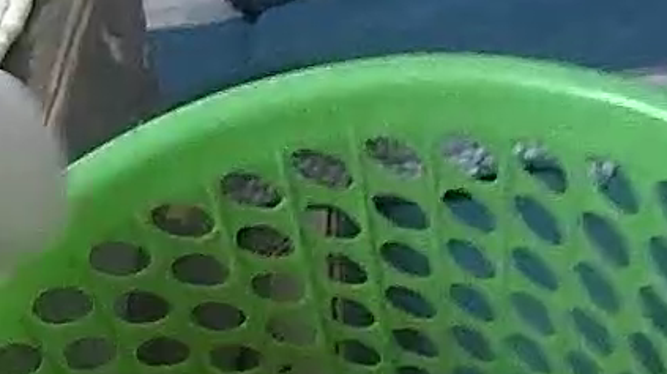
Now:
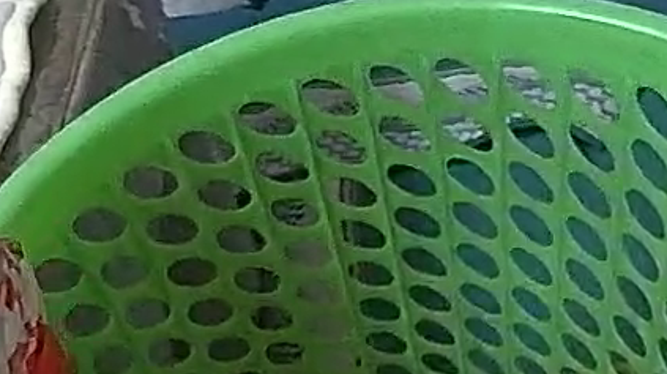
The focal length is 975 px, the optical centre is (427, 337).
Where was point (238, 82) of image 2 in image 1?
[221, 151]
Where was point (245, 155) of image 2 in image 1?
[225, 229]
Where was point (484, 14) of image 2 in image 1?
[494, 88]
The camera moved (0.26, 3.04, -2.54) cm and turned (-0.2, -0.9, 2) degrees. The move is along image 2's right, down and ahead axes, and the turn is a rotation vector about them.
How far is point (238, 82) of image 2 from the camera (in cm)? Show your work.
Same point in image 1: (221, 151)
Lens distortion: too large to triangulate
Estimated depth ≈ 30.9 cm
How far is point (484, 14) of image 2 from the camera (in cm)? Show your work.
Same point in image 1: (494, 88)
Lens distortion: too large to triangulate
Estimated depth ≈ 30.8 cm
